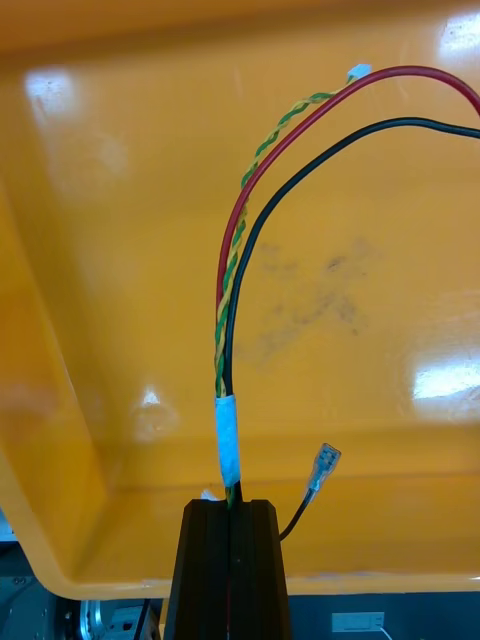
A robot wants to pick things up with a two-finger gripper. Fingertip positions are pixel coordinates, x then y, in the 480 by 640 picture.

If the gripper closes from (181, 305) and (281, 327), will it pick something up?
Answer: Yes

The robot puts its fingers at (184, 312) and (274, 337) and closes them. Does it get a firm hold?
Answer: Yes

